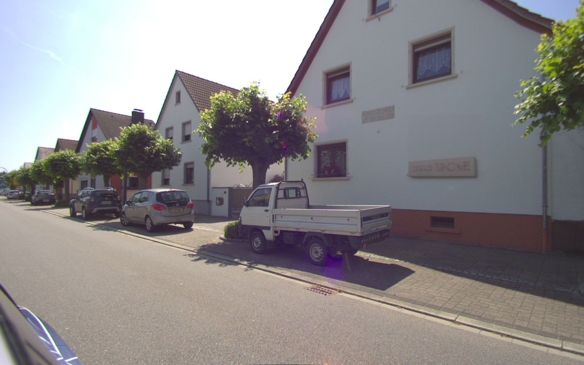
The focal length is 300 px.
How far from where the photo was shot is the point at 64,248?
317 inches

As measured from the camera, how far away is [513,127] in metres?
7.95

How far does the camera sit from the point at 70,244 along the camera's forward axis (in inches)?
337

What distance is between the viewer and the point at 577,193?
715cm

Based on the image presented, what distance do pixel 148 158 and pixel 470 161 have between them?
45.5ft

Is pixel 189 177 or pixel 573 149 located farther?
pixel 189 177

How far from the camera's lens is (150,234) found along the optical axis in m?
11.0

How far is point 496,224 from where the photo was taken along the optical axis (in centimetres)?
816

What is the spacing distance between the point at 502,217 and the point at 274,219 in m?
6.10

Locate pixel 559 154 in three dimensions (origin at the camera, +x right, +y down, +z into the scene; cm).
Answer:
(663, -64, 739)

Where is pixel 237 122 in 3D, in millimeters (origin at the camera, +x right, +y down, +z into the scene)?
(-1672, -1903, 10099)

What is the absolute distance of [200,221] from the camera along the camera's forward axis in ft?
49.0

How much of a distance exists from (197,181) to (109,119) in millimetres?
22441

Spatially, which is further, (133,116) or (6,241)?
(133,116)

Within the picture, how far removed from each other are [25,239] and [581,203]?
15139 millimetres

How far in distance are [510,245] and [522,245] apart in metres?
0.25

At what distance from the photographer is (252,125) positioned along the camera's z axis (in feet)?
31.3

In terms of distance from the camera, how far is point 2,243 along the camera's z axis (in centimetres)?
854

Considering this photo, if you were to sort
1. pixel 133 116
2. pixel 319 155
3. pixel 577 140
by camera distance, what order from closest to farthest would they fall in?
pixel 577 140
pixel 319 155
pixel 133 116

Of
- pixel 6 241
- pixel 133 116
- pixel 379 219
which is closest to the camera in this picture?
pixel 379 219

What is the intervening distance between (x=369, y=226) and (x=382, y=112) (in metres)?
5.84

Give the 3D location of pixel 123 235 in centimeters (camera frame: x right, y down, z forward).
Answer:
(-603, 193, 1120)

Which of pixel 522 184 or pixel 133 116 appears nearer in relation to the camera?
pixel 522 184
